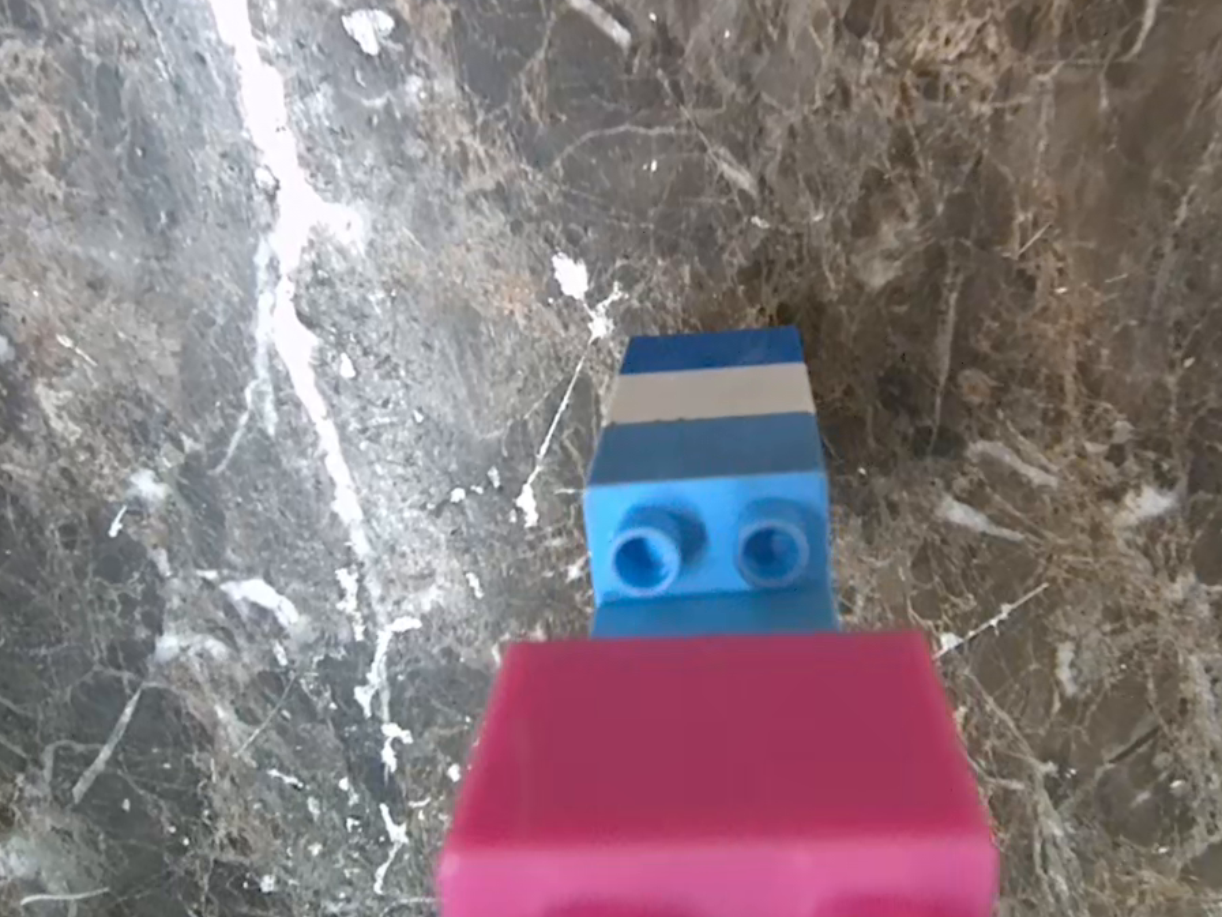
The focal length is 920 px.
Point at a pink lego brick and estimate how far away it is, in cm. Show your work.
Position in the image: (722, 860)
Edge pixels: (440, 904), (992, 904)
Size in pixels = 992 - 440 = 552 px
Physical size ≈ 3.4 cm
Distance from the camera = focal length × physical size / size in pixels = 920 × 3.4 / 552 = 5.7 cm
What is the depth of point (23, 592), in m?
0.235
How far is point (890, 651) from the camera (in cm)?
7.0
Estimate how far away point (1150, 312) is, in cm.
21.0
